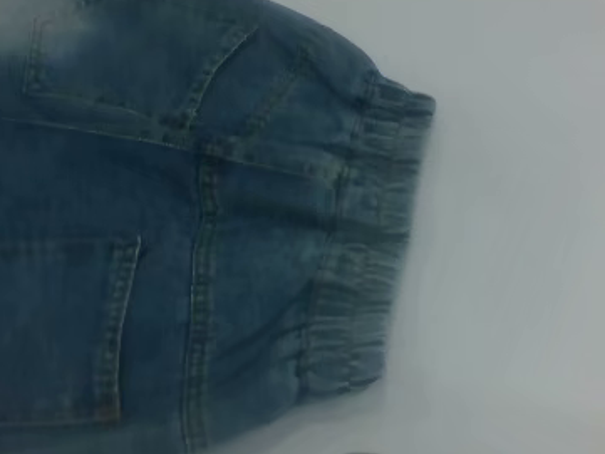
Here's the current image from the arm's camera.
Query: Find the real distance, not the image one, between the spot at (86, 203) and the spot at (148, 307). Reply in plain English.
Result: As the crow flies, the spot at (86, 203) to the spot at (148, 307) is 7.6 centimetres.
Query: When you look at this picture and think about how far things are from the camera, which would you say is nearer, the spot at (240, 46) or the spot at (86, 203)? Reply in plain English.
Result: Comparing the spot at (240, 46) and the spot at (86, 203), the smaller distance from the camera belongs to the spot at (86, 203).
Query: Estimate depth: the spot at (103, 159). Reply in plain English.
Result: The camera sees the spot at (103, 159) at a depth of 55.0 centimetres.
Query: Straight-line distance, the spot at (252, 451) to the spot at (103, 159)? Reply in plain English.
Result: The distance of the spot at (252, 451) from the spot at (103, 159) is about 19.0 centimetres.
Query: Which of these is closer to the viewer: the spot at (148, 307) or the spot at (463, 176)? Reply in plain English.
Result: The nearer to the camera, of the spot at (148, 307) and the spot at (463, 176), is the spot at (148, 307).
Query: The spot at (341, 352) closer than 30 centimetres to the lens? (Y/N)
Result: N
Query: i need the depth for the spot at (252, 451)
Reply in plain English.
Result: The camera depth at the spot at (252, 451) is 45.0 centimetres.
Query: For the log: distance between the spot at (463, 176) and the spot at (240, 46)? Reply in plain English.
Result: The spot at (240, 46) lies at a distance from the spot at (463, 176) of about 15.7 centimetres.
